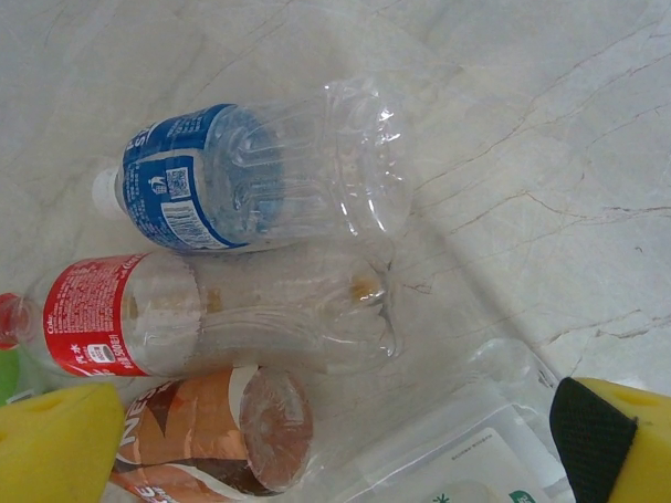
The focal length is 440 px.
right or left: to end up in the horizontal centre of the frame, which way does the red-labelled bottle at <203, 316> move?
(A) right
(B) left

A

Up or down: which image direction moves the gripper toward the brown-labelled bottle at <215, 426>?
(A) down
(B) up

A

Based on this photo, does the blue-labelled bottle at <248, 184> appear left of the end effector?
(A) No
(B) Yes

B

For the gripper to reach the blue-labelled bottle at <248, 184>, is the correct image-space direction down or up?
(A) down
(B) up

B

